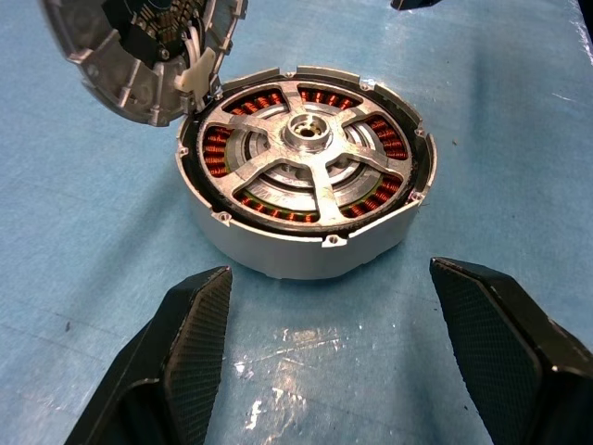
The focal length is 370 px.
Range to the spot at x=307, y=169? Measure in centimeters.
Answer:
Its depth is about 12.6 centimeters.
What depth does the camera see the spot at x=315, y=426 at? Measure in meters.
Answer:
0.109 meters, roughly.
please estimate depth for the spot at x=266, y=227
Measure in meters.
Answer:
I'd say 0.112 meters.
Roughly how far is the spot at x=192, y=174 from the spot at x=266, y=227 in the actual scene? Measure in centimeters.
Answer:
Estimated: 3.5 centimeters.
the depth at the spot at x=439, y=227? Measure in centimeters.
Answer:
It's roughly 15.5 centimeters from the lens.
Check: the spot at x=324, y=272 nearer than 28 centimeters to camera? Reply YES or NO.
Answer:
YES
